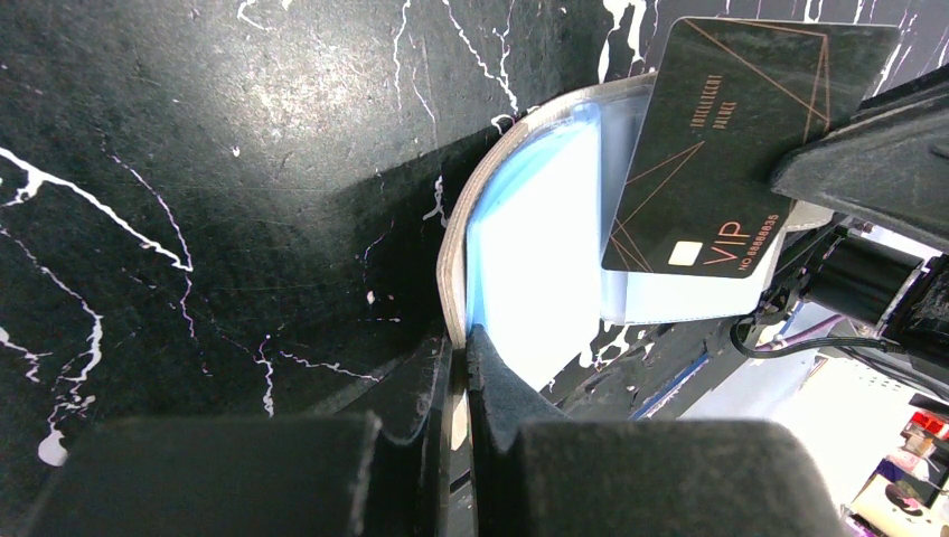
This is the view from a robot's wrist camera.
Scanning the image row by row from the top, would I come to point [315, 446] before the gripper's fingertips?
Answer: No
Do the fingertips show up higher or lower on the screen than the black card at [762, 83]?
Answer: Lower
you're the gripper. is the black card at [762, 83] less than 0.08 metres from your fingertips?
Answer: No
